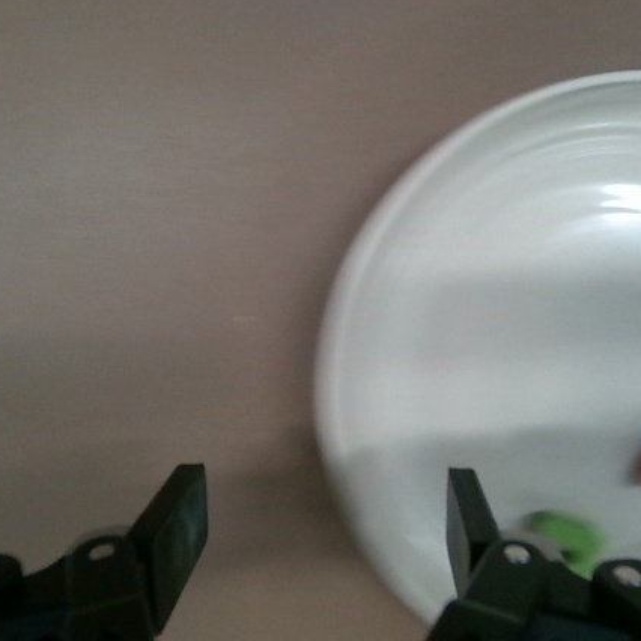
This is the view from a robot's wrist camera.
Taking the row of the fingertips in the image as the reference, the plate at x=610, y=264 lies above it.
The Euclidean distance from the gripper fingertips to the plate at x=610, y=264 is 4.8 inches.
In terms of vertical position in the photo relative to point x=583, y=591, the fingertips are further up.
